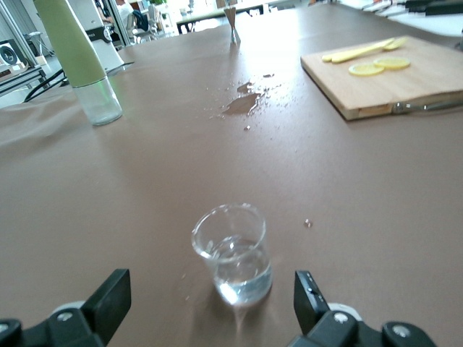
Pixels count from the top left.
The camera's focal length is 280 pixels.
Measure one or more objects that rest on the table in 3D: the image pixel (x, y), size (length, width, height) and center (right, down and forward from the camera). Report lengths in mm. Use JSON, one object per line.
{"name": "clear drinking glass", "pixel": [230, 239], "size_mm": [102, 63, 39], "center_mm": [-3, 53, 232]}

